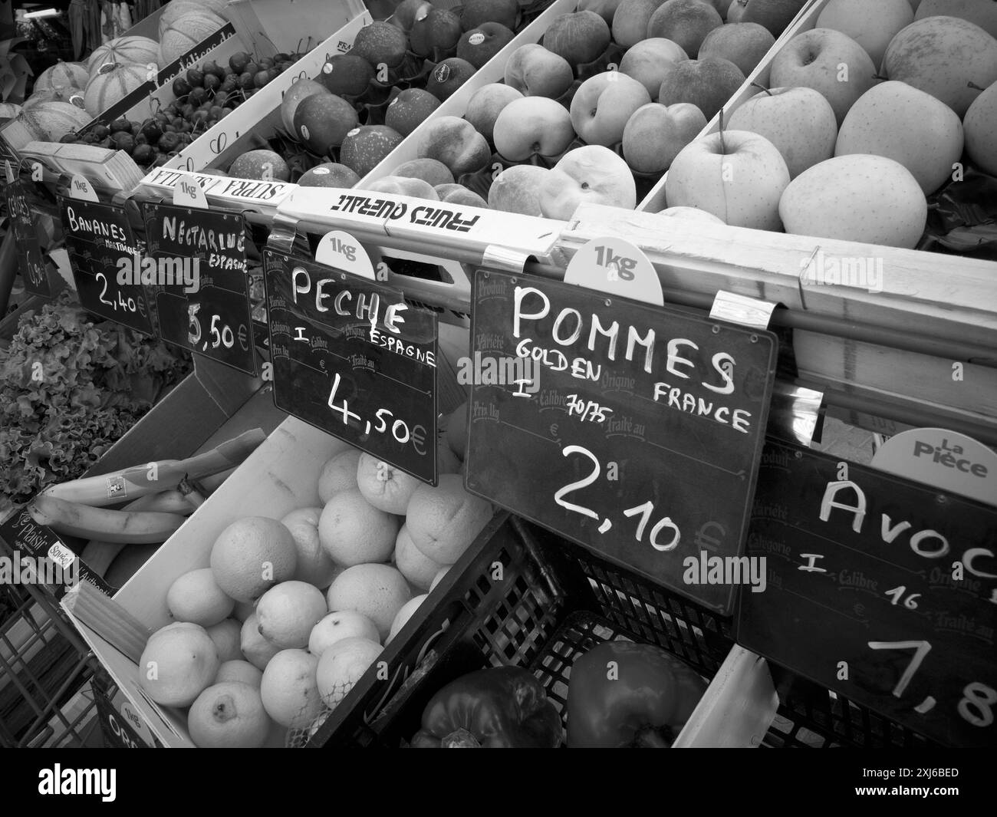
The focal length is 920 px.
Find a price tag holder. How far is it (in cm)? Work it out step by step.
Location: (618, 425)
Edges: (472, 311), (744, 524)
Size in the image = √((744 − 472)² + (524 − 311)²) = 345 px
Real size ≈ 17.9 cm
Distance = focal length × real size / size in the image = 920 × 17.9 / 345 = 47.7 cm
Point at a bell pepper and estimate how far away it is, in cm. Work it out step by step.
Location: (489, 713)
Edges: (424, 718), (554, 708)
Size in the image = √((554 − 424)² + (718 − 708)²) = 130 px
Real size ≈ 8.0 cm
Distance = focal length × real size / size in the image = 920 × 8.0 / 130 = 56.6 cm
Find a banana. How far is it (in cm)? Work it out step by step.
Location: (103, 522)
Edges: (28, 512), (179, 525)
Size in the image = √((179 − 28)² + (525 − 512)²) = 152 px
Real size ≈ 14.5 cm
Distance = focal length × real size / size in the image = 920 × 14.5 / 152 = 87.8 cm
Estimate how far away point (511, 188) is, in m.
0.652
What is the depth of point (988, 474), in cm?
39.4
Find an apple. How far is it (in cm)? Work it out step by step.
Location: (857, 202)
Edges: (783, 198), (926, 208)
Size in the image = √((926 − 783)² + (208 − 198)²) = 143 px
Real size ≈ 7.9 cm
Distance = focal length × real size / size in the image = 920 × 7.9 / 143 = 50.8 cm
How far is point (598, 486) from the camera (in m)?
0.492
